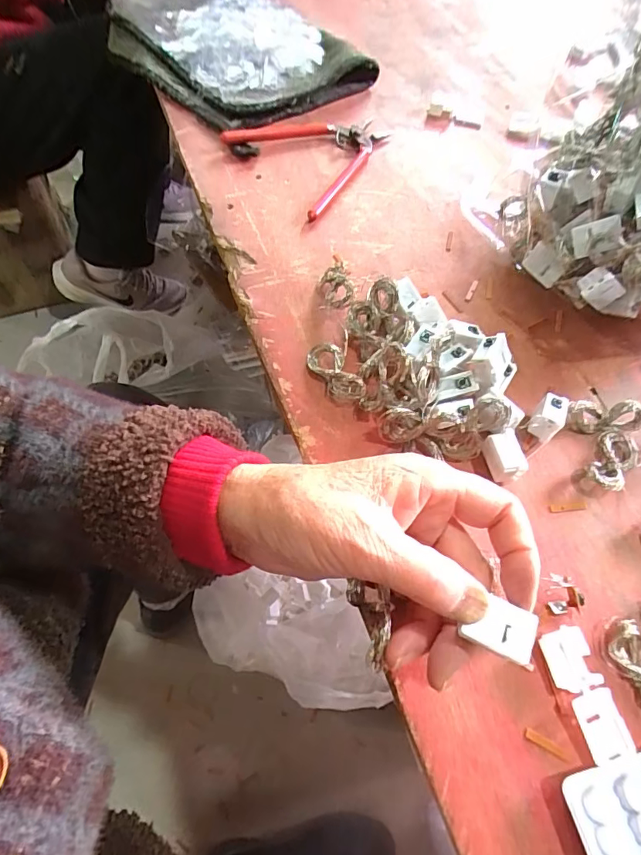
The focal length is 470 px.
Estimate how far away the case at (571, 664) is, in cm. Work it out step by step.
Edges: (556, 630), (584, 692)
Physical span across the line of sight ≈ 3.3 cm
Apparent span = sqrt((584 - 556)^2 + (692 - 630)^2) = 68 px
Depth = focal length * physical span / apparent span = 470 * 3.3 / 68 = 22.8 cm
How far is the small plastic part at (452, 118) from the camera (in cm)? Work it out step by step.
Edges: (426, 115), (481, 124)
Physical span across the line of sight ≈ 5.7 cm
Apparent span = sqrt((481 - 426)^2 + (124 - 115)^2) = 56 px
Depth = focal length * physical span / apparent span = 470 * 5.7 / 56 = 47.8 cm
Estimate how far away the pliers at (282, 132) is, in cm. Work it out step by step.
Edges: (224, 131), (317, 219)
Physical span across the line of sight ≈ 11.4 cm
Apparent span = sqrt((317 - 224)^2 + (219 - 131)^2) = 128 px
Depth = focal length * physical span / apparent span = 470 * 11.4 / 128 = 41.9 cm
